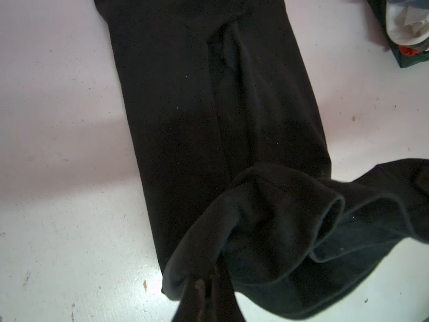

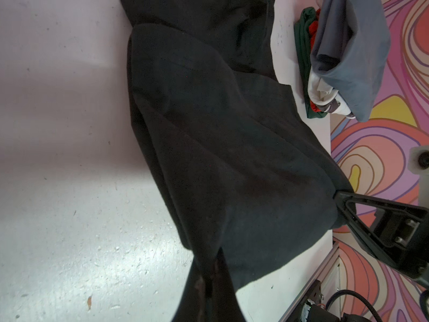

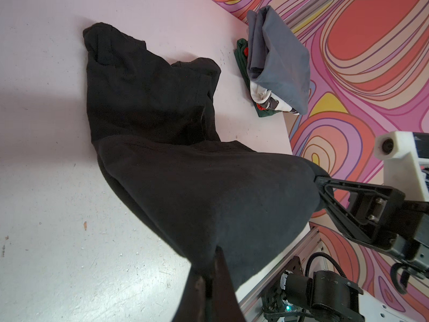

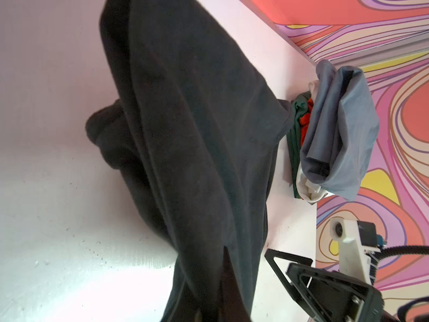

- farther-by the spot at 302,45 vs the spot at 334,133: 5.6 inches.
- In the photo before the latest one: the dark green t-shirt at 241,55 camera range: 20.5 inches.
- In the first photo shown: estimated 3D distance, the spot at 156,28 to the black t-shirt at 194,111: 3.5 inches.
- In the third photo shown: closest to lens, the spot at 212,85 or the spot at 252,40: The spot at 212,85.
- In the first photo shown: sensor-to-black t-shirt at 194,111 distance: 7.9 inches.
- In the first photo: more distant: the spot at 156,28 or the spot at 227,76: The spot at 227,76.
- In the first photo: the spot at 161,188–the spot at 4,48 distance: 7.7 inches.
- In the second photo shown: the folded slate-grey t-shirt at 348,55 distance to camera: 12.6 inches.
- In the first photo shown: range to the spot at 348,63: 11.6 inches.
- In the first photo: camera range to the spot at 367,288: 11.0 inches.
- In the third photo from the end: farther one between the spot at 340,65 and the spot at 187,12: The spot at 340,65.
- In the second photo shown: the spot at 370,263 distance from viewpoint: 23.6 inches.
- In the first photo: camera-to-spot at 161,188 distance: 7.5 inches.
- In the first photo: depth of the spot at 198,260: 3.2 inches.
